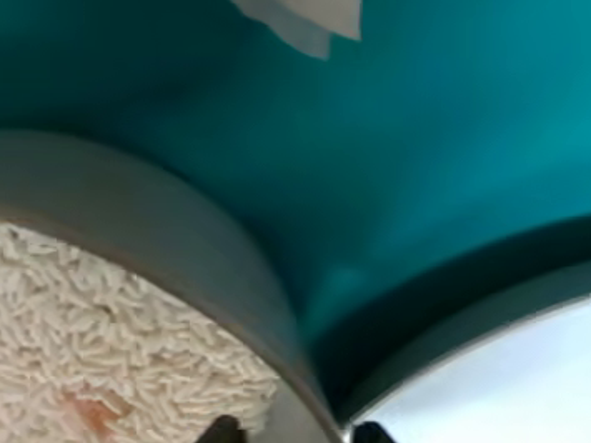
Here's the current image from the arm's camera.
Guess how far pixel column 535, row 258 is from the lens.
0.111 metres.
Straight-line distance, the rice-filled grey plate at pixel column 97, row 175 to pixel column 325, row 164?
0.041 metres.
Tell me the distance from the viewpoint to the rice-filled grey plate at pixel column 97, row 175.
0.086 metres.
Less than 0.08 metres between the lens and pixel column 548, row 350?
No.
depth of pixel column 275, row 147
0.101 metres.
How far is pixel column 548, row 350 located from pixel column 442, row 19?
0.077 metres.
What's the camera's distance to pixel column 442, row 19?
0.090 metres.
